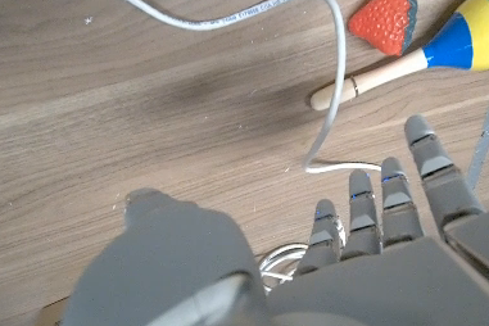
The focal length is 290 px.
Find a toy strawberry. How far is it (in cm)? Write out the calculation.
Location: (383, 18)
Opposite edges: (364, 3), (412, 33)
Size in the image = sqrt((412 - 364)^2 + (33 - 3)^2) = 57 px
Physical size: about 4.3 cm
Distance = focal length * physical size / size in the image = 290 * 4.3 / 57 = 21.9 cm
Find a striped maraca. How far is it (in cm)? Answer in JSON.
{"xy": [467, 35], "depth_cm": 22.2}
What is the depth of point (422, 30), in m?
0.256
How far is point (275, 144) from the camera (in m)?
0.302
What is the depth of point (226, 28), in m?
0.228
